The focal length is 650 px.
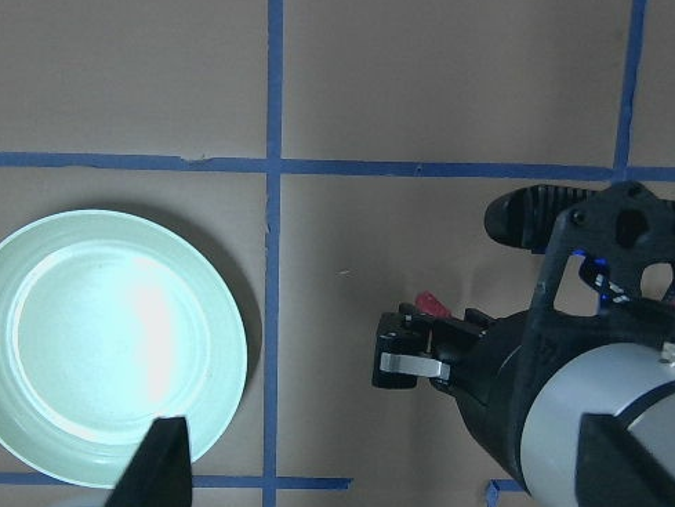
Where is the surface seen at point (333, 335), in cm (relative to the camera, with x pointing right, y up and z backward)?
(-0.3, -5.8, -46.1)

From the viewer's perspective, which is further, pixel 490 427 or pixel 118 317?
pixel 118 317

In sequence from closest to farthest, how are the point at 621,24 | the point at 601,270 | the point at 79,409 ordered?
the point at 601,270
the point at 621,24
the point at 79,409

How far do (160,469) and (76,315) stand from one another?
1.187 ft

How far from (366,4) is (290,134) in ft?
0.316

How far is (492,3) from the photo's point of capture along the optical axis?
1.394 ft

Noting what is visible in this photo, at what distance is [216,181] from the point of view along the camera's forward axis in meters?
0.441

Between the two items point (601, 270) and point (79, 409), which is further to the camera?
point (79, 409)

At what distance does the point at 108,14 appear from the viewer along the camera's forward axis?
0.422m

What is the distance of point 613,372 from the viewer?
228mm

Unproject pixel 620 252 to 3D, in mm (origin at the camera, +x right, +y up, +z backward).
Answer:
(112, 1, -255)

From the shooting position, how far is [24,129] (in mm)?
433

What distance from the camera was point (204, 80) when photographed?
0.430 metres

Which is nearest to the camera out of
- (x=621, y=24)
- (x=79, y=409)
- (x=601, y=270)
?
(x=601, y=270)

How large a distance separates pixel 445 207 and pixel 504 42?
114mm

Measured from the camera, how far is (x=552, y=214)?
0.271 m

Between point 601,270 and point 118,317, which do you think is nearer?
point 601,270

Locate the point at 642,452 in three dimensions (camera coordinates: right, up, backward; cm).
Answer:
(5.9, -3.8, -12.4)

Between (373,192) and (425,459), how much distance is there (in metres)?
0.203

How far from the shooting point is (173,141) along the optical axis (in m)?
0.436

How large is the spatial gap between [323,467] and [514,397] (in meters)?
0.264

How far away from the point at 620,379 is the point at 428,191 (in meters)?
0.240

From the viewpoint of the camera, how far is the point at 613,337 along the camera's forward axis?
0.251m
